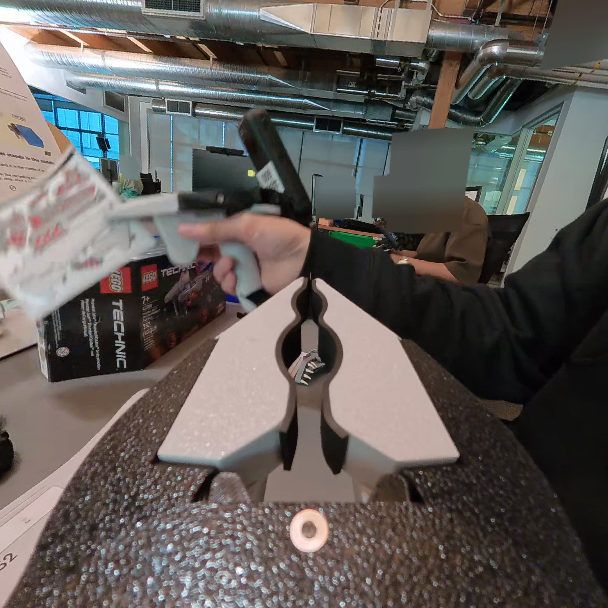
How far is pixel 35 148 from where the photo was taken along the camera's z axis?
435 mm

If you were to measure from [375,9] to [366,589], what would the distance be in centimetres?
429.3

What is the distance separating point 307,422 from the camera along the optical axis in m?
0.341

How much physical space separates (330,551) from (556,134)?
4774mm

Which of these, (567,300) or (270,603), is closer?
(270,603)

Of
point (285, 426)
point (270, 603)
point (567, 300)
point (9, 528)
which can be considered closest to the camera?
point (270, 603)

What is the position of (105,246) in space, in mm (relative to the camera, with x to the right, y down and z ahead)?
(-172, -49, 278)

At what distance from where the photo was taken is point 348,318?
107 millimetres

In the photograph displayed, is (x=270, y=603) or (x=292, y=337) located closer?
(x=270, y=603)

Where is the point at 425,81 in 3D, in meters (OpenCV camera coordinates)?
(1.715, -3.127, 4.535)

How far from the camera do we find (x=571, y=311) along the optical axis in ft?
1.067

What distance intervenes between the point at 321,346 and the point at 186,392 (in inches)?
1.95

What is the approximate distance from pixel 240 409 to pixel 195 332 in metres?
0.482

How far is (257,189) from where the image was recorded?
29.9 cm

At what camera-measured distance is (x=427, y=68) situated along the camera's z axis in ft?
11.676

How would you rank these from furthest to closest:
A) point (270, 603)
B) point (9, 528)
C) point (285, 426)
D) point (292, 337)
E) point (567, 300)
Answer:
point (567, 300)
point (9, 528)
point (292, 337)
point (285, 426)
point (270, 603)

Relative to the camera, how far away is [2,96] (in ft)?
1.371

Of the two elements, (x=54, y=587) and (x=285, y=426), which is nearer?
(x=54, y=587)

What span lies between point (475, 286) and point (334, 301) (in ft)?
1.117

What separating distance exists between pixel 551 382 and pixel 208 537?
15.32 inches

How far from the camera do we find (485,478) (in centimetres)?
5.9

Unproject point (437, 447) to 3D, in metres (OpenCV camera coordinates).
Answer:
(0.028, 0.031, 0.065)

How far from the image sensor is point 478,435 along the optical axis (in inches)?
2.65
